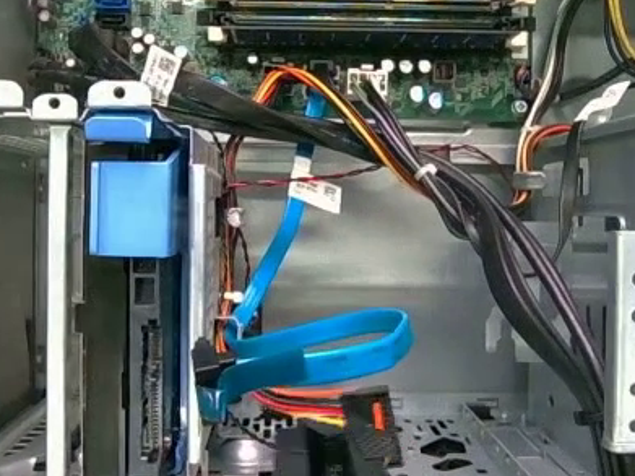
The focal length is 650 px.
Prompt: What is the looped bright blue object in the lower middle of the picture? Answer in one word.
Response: Cable

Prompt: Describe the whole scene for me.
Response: This is a view inside an opened computer case with a grey metal interior. A green circuit board runs along the top, and bundles of black, orange and yellow wires hang down across the middle and right. A flat blue cable loops through the centre, and a bay with a blue plastic piece sits on the left.

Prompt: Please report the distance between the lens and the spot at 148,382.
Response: ~18.3 centimetres

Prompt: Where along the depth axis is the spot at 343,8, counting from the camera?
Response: ~30.5 centimetres

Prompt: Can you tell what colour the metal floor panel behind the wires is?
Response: Grey

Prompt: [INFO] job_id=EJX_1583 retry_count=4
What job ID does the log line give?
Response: EJX_1583

